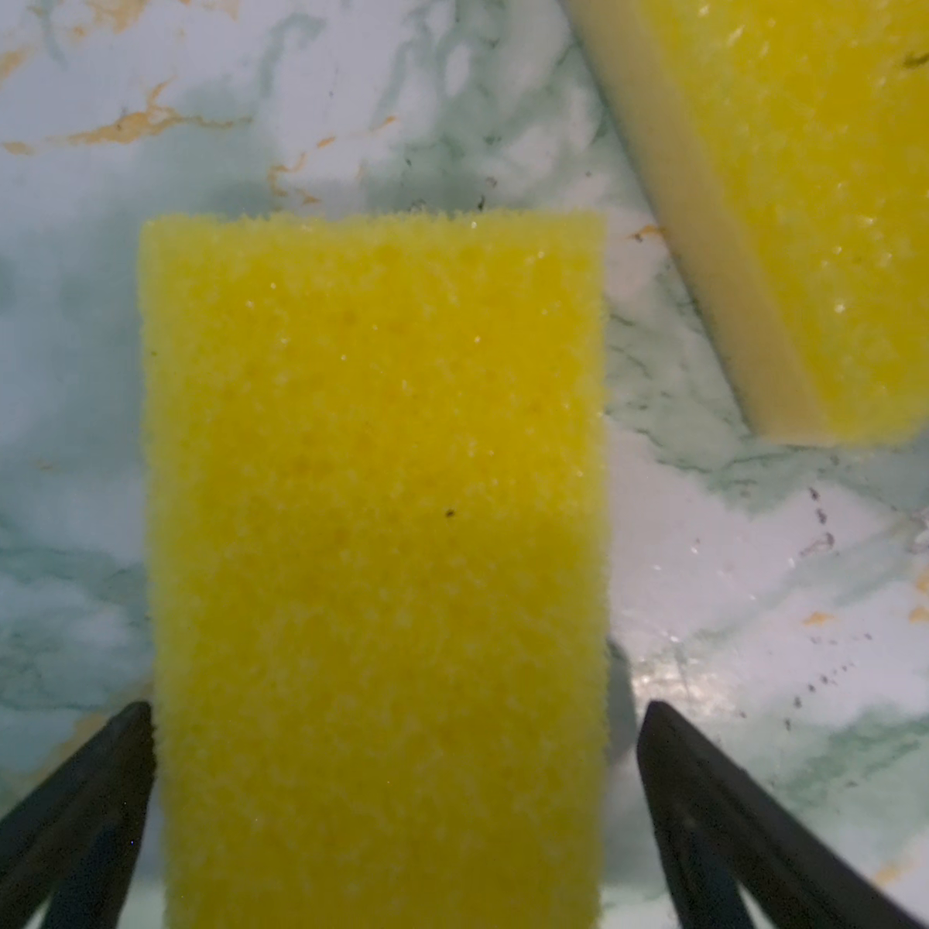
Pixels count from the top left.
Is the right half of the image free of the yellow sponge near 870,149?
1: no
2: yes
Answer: 1
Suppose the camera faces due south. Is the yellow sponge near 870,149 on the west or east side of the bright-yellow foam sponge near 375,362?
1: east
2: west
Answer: 2
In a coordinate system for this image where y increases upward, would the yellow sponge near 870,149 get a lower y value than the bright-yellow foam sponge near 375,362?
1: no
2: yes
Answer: 1
